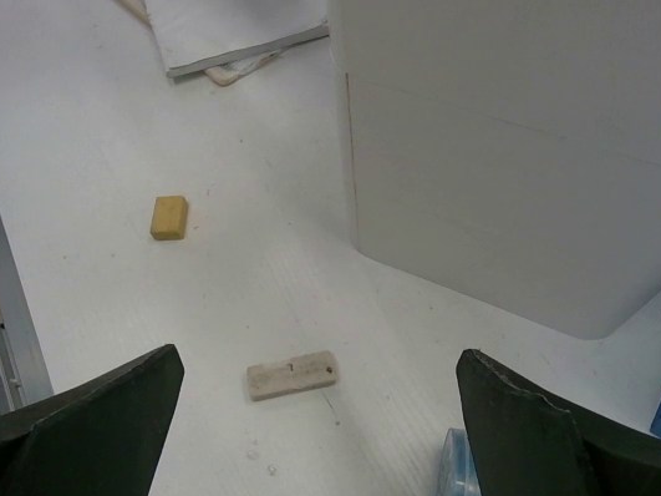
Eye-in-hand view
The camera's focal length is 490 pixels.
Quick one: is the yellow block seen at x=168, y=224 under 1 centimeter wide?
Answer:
No
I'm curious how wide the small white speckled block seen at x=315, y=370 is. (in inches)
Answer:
Best guess: 0.9 inches.
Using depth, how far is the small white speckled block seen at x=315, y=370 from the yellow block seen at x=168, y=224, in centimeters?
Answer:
Around 15.8 centimeters, point to point.
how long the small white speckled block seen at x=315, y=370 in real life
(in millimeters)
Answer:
About 58 millimeters, I think.
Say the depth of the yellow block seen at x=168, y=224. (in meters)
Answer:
I'd estimate 0.360 meters.
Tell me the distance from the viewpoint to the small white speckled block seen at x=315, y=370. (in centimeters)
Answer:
It's 31.0 centimeters away.
